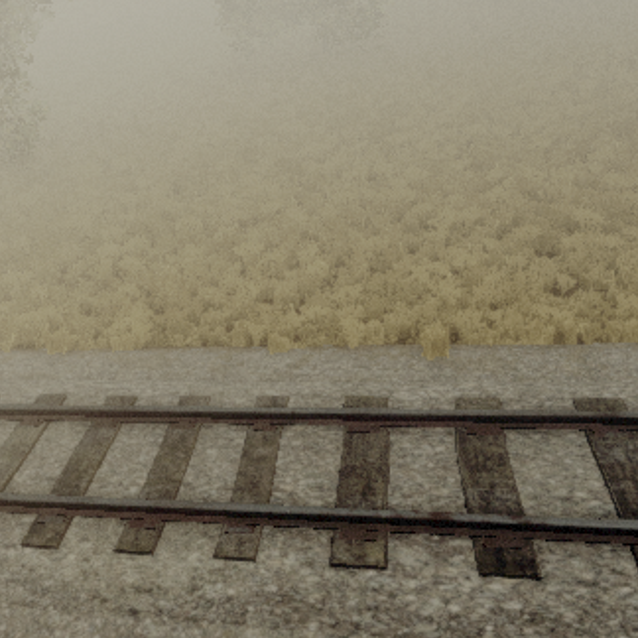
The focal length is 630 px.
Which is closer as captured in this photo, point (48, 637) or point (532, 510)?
point (48, 637)

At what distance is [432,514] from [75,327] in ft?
24.5

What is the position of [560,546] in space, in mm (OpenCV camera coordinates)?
(2260, 2142, 6353)

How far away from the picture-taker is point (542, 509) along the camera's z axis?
6.74 m

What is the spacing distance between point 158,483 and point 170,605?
1486 mm

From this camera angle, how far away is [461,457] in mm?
7317

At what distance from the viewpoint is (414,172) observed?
15.7 meters

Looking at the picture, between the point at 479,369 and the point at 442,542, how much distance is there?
10.1ft

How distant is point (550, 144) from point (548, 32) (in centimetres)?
1522

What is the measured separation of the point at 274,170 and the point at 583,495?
501 inches

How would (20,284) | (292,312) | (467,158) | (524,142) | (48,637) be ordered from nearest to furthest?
(48,637)
(292,312)
(20,284)
(467,158)
(524,142)

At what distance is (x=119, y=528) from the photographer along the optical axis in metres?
6.84

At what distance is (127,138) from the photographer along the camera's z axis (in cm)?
2181

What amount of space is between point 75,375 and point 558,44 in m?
26.6

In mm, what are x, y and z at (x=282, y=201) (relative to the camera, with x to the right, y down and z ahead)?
(-919, -2844, 15002)

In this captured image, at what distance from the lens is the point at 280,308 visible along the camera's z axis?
11.4m

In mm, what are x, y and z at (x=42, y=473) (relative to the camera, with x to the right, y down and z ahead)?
(-3430, 1895, 7622)

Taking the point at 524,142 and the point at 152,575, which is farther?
the point at 524,142

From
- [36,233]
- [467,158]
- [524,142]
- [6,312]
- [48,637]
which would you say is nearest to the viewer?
[48,637]

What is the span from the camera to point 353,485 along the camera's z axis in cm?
708

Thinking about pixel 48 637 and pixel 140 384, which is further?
pixel 140 384

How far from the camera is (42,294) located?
12.2 meters
